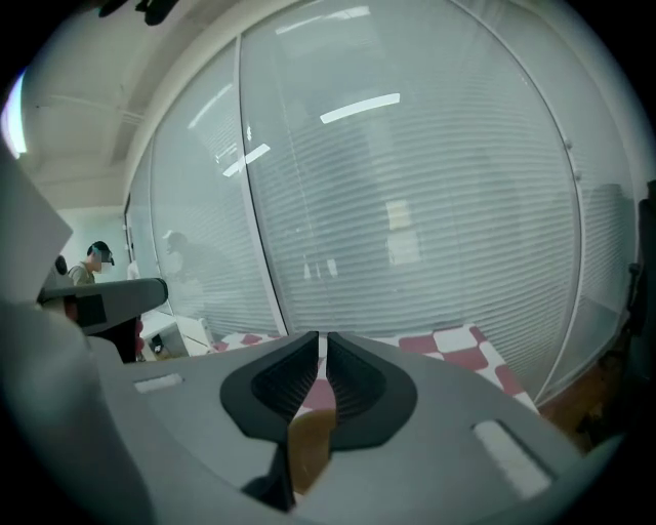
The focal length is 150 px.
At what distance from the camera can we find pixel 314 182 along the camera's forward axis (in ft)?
1.242

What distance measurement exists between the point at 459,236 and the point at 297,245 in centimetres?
41.4

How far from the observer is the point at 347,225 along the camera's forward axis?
37.5 cm

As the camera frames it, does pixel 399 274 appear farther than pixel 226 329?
No

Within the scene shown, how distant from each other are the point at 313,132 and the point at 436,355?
60.8 centimetres

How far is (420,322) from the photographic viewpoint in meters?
0.355

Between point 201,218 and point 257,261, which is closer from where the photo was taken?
point 257,261

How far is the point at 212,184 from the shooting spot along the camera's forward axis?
0.486 metres

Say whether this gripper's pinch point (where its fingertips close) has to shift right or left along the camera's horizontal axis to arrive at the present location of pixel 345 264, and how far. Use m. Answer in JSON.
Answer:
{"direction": "right", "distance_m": 0.055}

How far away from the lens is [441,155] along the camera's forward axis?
270mm

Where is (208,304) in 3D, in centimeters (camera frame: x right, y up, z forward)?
(-58.3, -21.3, 63.7)

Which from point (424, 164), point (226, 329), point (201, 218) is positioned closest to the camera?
point (424, 164)

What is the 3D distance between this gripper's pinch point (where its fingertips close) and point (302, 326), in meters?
0.411

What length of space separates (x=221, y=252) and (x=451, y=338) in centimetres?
76.7

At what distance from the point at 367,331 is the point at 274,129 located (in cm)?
66.2

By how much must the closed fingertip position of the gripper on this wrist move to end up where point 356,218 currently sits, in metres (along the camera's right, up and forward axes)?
(0.077, 0.155, 0.259)

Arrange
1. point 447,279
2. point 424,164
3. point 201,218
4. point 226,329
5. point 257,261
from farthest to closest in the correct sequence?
point 226,329
point 201,218
point 257,261
point 447,279
point 424,164

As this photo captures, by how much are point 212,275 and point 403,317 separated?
0.733 meters

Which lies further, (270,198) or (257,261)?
(257,261)

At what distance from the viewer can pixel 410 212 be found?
12.71 inches

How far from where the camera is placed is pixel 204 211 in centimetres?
52.6

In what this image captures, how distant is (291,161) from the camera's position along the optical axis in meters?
0.384

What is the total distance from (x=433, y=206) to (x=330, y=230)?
253mm

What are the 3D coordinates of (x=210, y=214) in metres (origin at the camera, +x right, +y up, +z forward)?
(-0.464, 0.183, 0.518)

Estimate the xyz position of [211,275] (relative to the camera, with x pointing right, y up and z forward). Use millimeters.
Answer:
(-505, -64, 583)

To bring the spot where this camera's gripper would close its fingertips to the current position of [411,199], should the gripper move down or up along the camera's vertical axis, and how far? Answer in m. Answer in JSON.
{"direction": "up", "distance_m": 0.194}

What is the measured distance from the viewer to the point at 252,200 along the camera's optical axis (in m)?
0.427
